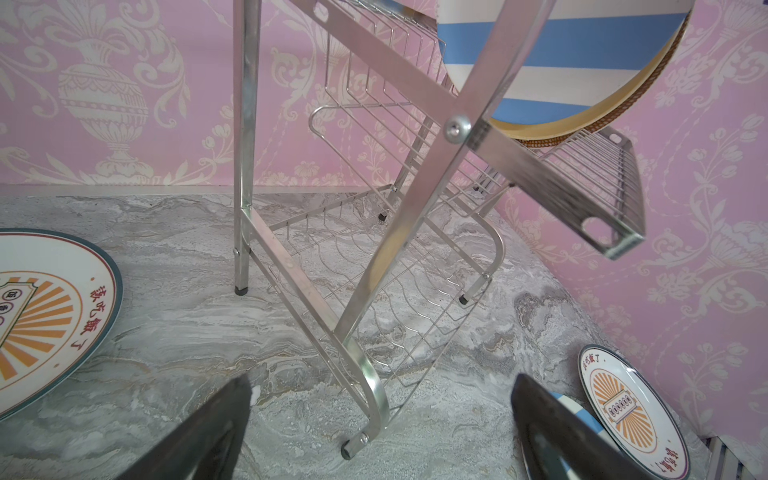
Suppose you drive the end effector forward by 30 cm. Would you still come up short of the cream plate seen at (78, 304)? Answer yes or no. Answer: No.
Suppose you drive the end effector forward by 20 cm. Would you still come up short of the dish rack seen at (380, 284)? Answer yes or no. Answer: No.
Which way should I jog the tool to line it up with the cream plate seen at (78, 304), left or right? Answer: Left.
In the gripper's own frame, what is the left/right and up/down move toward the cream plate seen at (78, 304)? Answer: Left: 32.1 cm, down: 10.1 cm.
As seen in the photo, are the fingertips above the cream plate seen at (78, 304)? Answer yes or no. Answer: No.
